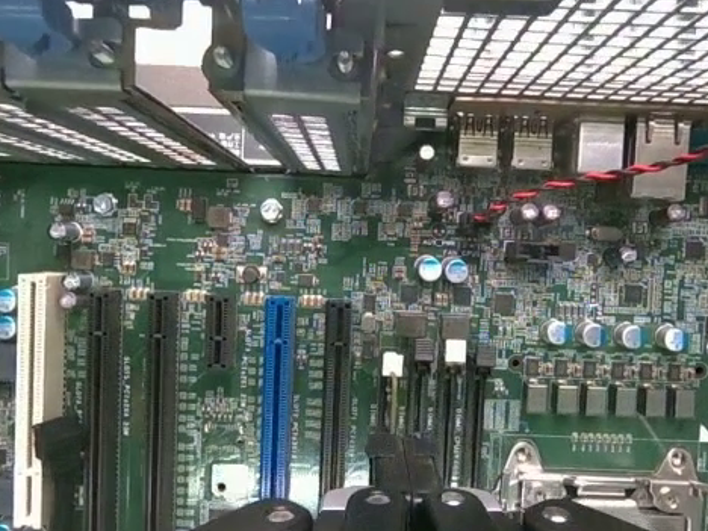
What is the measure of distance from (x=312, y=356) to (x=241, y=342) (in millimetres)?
26

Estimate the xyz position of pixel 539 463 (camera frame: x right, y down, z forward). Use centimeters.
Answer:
(6.7, 7.1, 21.2)

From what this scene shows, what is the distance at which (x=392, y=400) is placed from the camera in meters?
0.193

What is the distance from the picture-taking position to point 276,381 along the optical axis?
205mm

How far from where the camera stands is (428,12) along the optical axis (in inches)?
4.51

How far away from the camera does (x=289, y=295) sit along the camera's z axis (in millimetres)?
212

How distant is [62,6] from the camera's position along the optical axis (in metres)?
0.095

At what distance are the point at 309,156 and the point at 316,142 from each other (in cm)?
2.5

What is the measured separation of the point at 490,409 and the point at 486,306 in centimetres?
3.7

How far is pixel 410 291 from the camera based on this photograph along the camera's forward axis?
0.210 metres

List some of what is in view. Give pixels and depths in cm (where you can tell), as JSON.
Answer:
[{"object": "metal CPU socket", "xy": [598, 478], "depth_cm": 20.8}, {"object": "red-black cable", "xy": [601, 176]}, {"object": "green motherboard", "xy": [188, 236], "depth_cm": 21.2}]

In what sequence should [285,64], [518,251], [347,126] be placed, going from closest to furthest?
[285,64]
[347,126]
[518,251]

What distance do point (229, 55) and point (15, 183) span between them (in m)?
0.150

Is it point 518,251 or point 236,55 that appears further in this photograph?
point 518,251

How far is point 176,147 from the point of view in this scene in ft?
0.544

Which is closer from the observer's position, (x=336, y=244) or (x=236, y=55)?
(x=236, y=55)

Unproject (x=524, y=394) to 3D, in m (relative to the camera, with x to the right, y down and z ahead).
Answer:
(0.061, 0.046, 0.210)

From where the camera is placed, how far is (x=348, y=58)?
0.098 metres
